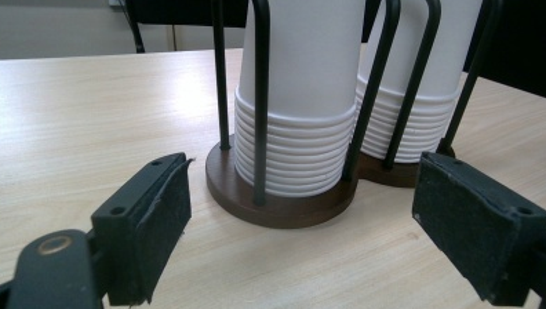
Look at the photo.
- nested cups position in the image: (292, 151)
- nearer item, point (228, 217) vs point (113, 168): point (228, 217)
